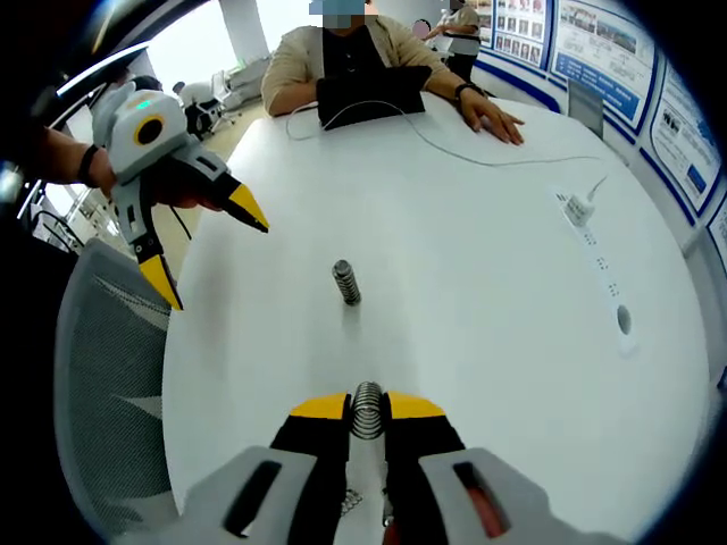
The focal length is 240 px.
- the point at column 261, row 377 range from camera: 193 mm
- viewer distance to the point at column 210, row 136: 2532 mm
- spatial distance the point at column 200, row 288 to the point at column 352, row 217: 213 mm
- larger camera distance the point at column 352, row 217 or the point at column 198, row 421: The point at column 352, row 217
